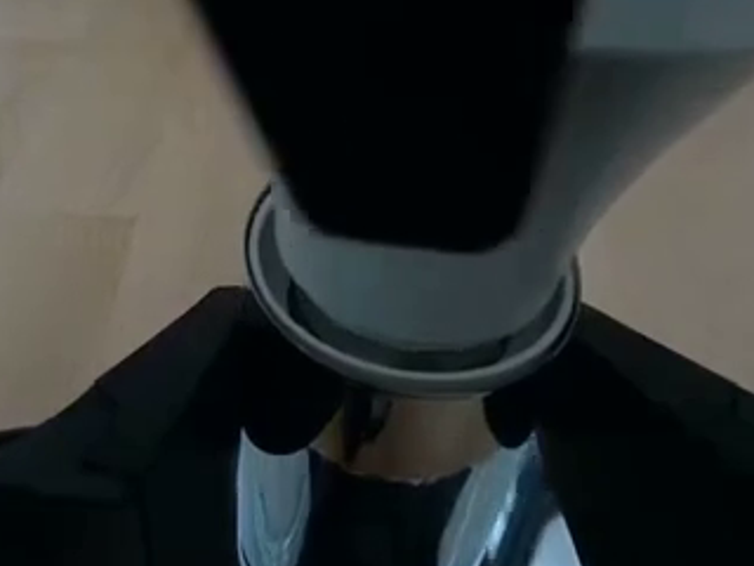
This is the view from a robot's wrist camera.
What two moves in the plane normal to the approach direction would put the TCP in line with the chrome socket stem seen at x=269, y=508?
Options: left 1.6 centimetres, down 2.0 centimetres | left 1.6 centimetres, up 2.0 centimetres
left 1.6 centimetres, down 2.0 centimetres
